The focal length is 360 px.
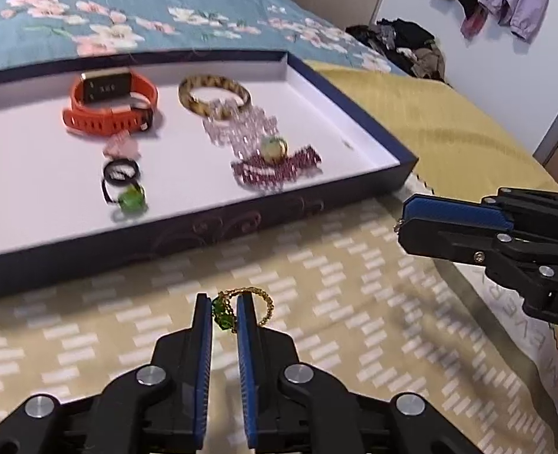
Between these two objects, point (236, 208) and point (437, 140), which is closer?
point (236, 208)

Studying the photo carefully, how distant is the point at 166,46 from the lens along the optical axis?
50.6 cm

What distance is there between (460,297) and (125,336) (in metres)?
0.208

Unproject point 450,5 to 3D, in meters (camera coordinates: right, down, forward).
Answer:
(0.907, -1.070, 1.422)

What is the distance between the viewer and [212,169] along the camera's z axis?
0.232m

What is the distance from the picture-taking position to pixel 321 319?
0.597 feet

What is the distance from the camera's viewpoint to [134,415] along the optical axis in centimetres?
6.3

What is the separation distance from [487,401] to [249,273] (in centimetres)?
16.5

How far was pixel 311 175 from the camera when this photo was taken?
25.9cm

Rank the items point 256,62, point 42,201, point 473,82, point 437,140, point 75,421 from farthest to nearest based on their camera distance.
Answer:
1. point 473,82
2. point 437,140
3. point 256,62
4. point 42,201
5. point 75,421

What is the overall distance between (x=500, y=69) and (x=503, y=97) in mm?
128

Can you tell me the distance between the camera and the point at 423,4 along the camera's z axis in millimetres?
1547

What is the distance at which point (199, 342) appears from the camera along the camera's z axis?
9.2cm

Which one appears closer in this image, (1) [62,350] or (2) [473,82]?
(1) [62,350]

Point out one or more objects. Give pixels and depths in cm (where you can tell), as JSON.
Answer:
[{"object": "gold bangle", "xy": [215, 95]}, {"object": "green bead", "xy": [222, 317], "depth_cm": 13.9}, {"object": "gold chain", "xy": [261, 301]}, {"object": "yellow patterned cloth", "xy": [336, 280], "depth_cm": 20.3}, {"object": "dark blue tray", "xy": [124, 251], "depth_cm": 15.4}, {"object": "clear bead bracelet", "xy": [248, 127]}]

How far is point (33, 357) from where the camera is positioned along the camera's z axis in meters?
0.119

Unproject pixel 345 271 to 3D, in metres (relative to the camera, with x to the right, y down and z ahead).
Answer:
(0.039, 0.026, 0.209)

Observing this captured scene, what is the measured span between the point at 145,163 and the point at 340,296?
0.143 m
